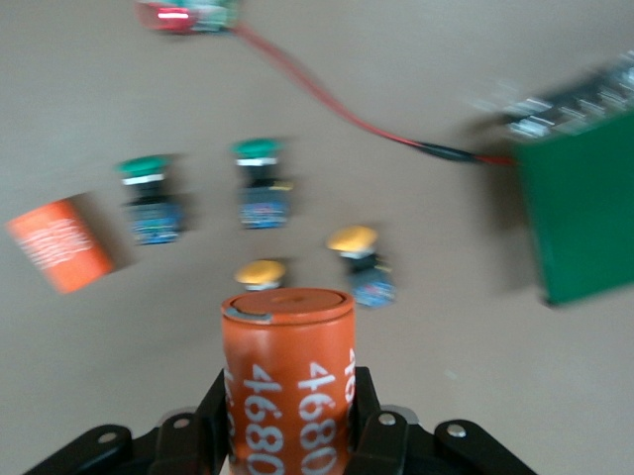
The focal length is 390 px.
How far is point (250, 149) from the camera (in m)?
0.328
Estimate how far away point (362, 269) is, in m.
0.372
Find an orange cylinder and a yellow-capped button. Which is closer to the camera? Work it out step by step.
Orange cylinder: at (287, 336), depth ≈ 11.2 cm
Yellow-capped button: at (355, 237), depth ≈ 36.2 cm
Compare the depths: 11.2 < 36.2
Answer: orange cylinder
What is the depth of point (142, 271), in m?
0.402
